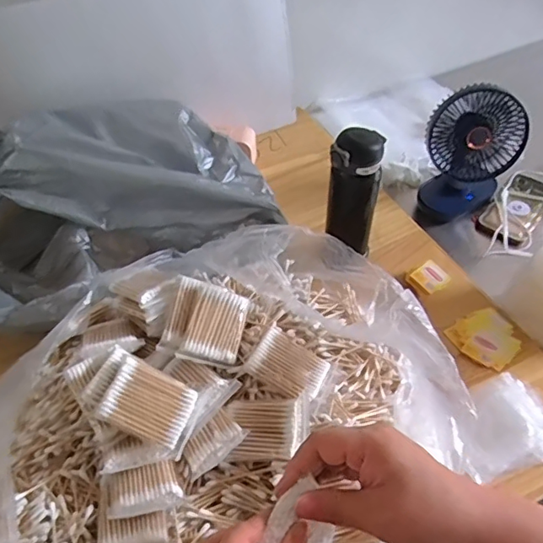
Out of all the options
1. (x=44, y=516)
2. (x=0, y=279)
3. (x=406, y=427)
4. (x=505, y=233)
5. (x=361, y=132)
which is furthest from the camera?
(x=505, y=233)

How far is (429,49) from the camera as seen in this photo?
1.86 metres

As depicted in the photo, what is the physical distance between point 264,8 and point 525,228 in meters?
0.56

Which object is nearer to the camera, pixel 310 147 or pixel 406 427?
pixel 406 427

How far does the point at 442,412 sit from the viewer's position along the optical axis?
0.50m

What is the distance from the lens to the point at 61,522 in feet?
1.45

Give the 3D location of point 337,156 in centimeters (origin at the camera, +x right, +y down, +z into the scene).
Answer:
(7.9, -13.8, 63.3)

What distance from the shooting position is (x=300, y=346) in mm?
541

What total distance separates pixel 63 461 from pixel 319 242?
33.4 centimetres

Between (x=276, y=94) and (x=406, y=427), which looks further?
(x=276, y=94)

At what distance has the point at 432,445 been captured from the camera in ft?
1.59

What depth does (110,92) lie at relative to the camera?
0.83 metres

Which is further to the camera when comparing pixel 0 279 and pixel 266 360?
pixel 0 279

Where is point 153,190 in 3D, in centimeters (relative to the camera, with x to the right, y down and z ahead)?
(-15.8, -10.9, 71.3)

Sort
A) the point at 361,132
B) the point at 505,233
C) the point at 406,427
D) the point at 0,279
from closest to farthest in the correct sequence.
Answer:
the point at 406,427 → the point at 361,132 → the point at 0,279 → the point at 505,233

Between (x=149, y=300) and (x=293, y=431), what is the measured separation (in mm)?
200

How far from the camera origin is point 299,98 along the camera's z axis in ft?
3.83

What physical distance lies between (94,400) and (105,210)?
330 millimetres

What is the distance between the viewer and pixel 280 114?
96.5 centimetres

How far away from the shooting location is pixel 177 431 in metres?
0.46

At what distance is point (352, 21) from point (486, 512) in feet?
3.65

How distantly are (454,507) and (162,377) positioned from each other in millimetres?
267

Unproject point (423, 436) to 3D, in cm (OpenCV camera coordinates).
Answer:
(14.3, 15.4, 49.7)
